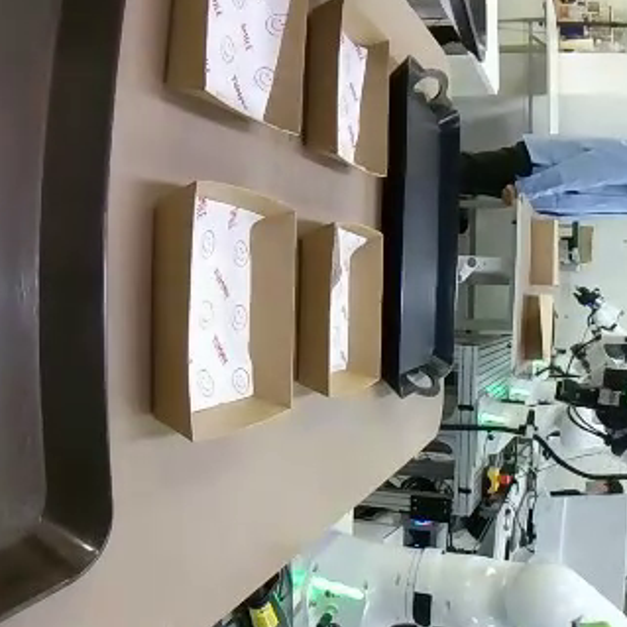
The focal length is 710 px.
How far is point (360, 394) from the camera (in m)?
0.77
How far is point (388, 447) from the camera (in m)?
0.88
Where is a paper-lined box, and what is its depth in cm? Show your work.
Position in the image: (264, 260)
Edge pixels: (225, 185), (225, 433)
Span in the image = 433 - 185 = 248 px
Actual span: about 15.5 cm
Depth = focal length * actual span / span in the image = 710 * 15.5 / 248 = 44.4 cm
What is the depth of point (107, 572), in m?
0.36
